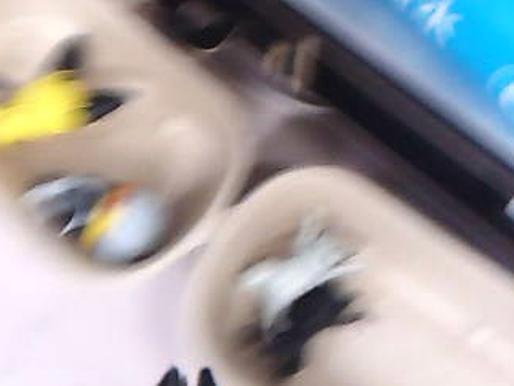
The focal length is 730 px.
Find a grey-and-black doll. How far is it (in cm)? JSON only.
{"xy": [293, 301], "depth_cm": 35.1}
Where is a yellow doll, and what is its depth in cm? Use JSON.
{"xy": [32, 112], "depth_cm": 37.0}
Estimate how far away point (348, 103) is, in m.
0.357
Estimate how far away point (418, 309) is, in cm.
36.7
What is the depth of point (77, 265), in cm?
33.3
